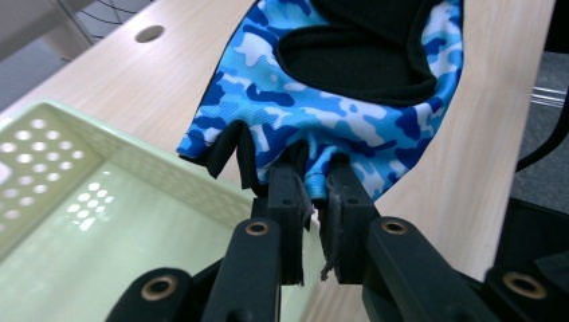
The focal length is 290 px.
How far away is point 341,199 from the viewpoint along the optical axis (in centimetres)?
7.2

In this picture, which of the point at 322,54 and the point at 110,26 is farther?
the point at 110,26

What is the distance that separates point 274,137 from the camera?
3.56 inches

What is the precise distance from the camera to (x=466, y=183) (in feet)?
0.772

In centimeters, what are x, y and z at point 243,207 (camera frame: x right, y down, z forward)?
(-2.7, 3.0, 19.0)

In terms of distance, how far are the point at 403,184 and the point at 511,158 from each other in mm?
93

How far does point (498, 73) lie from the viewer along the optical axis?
29.7 centimetres

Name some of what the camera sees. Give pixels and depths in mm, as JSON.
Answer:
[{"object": "basket", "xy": [101, 167], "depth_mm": 307}]

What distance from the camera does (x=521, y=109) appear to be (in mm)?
268

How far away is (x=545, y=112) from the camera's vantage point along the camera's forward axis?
1034mm

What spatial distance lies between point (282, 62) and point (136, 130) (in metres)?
0.297

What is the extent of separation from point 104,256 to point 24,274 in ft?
0.236

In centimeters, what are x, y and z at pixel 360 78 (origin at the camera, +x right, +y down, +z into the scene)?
(2.5, -2.7, 9.6)

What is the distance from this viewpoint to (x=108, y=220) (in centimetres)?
26.9

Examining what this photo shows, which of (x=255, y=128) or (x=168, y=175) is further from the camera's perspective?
(x=168, y=175)

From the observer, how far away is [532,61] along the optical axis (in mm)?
299

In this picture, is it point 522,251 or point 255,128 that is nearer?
point 255,128

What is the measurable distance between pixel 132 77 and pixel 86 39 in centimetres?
119.7
